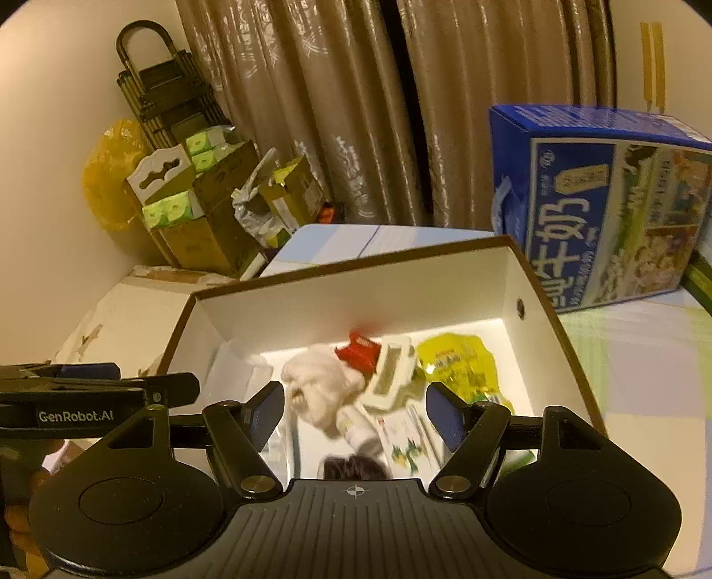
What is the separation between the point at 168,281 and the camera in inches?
47.16

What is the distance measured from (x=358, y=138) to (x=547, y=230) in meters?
1.338

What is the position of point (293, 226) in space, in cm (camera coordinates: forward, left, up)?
(105.2, 20.4, 26.3)

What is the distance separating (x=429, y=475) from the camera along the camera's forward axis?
0.795ft

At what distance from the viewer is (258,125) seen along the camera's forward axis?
1.486 metres

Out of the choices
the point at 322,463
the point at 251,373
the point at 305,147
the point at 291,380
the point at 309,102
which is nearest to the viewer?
the point at 322,463

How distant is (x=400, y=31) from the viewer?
0.953 meters

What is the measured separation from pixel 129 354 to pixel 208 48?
61.94 inches

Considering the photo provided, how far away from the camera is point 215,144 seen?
3.736 feet

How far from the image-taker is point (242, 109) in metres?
1.478

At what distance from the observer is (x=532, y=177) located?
9.18 inches

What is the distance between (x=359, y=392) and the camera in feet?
1.094

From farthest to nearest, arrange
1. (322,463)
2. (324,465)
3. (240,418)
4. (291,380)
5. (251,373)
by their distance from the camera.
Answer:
1. (251,373)
2. (291,380)
3. (322,463)
4. (324,465)
5. (240,418)

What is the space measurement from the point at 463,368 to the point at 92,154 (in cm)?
158.3

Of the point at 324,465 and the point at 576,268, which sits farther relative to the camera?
the point at 576,268

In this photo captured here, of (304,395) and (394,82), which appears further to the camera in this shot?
(394,82)

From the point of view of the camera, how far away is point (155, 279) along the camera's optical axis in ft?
4.109

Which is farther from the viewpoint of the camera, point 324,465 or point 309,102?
point 309,102

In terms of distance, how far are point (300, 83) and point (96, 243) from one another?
48.17 inches

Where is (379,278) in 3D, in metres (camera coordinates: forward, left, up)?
(0.325, -0.024, 0.029)

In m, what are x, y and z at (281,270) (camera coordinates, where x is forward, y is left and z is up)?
(0.535, 0.122, 0.061)

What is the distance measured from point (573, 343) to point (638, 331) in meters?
0.101

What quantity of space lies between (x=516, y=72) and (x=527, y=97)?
0.364 feet
